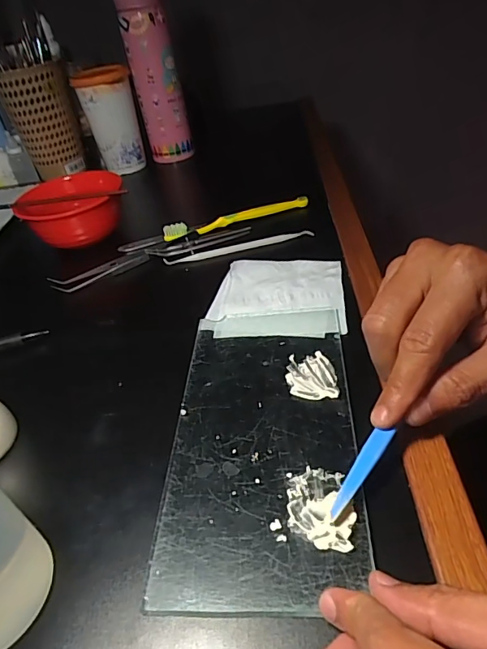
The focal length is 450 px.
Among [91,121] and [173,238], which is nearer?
[173,238]

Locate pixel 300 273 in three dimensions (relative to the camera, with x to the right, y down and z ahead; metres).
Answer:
(0.047, -0.042, 0.374)

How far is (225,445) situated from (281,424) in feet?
0.112

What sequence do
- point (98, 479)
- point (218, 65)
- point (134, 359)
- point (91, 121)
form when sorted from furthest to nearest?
point (218, 65) → point (91, 121) → point (134, 359) → point (98, 479)

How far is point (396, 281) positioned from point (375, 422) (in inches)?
2.92

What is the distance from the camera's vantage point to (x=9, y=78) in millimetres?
570

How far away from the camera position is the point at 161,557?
21.2 centimetres

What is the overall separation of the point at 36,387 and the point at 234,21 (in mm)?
921

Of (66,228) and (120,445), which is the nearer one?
(120,445)

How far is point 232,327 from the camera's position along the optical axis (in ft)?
1.095

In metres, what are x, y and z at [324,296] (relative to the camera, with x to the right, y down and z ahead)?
(0.062, -0.022, 0.348)

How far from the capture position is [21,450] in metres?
0.280

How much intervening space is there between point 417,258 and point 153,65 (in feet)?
1.636

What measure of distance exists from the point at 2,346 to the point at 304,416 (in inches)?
9.58

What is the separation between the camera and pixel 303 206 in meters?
0.480

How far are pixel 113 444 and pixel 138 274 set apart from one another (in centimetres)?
19.1

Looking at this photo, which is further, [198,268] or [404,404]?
[198,268]

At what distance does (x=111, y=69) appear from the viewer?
22.97 inches

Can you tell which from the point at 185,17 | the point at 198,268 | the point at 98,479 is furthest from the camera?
the point at 185,17

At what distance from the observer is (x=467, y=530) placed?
201 mm

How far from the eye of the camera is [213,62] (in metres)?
1.039

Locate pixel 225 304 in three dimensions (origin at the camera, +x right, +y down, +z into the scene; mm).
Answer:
(-15, -16, 362)

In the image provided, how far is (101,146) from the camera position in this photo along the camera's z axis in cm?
62.5
